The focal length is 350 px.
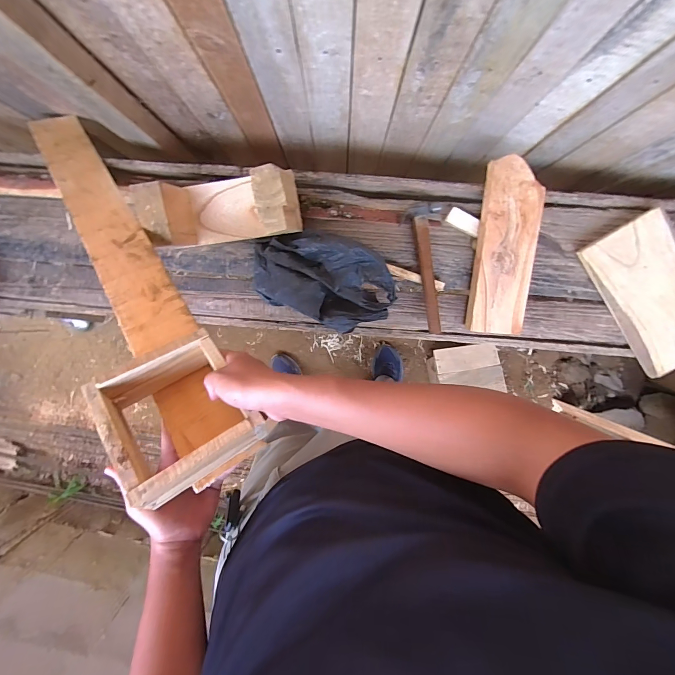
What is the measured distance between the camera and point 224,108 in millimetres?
732

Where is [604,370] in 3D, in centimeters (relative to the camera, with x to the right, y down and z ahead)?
(104.1, 12.7, 137.7)

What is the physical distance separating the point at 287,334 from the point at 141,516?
3.251ft

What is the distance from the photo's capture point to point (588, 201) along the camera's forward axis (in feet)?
2.511

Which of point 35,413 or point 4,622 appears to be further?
point 35,413

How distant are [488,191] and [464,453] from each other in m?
0.612

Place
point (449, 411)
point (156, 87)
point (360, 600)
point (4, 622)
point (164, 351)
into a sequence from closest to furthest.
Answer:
point (360, 600), point (449, 411), point (164, 351), point (156, 87), point (4, 622)

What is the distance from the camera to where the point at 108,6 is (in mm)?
473

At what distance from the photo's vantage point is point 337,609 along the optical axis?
23.1 cm

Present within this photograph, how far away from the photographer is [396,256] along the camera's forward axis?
77.7 centimetres

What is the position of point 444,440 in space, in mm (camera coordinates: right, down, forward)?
(95, 91, 312)

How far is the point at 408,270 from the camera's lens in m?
0.778

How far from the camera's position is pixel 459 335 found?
2.604 ft

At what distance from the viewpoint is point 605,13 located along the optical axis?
17.04 inches

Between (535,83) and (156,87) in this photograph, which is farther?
(156,87)

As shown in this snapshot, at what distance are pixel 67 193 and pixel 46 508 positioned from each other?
1.332 metres

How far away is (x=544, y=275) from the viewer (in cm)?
77.5

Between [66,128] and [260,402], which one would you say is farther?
[66,128]

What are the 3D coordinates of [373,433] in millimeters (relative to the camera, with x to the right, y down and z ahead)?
(35, 92, 339)

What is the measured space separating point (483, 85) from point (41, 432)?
193.2cm

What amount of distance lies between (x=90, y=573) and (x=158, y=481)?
3.974ft

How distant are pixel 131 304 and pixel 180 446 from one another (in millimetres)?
245

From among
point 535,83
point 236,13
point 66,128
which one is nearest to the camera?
point 236,13
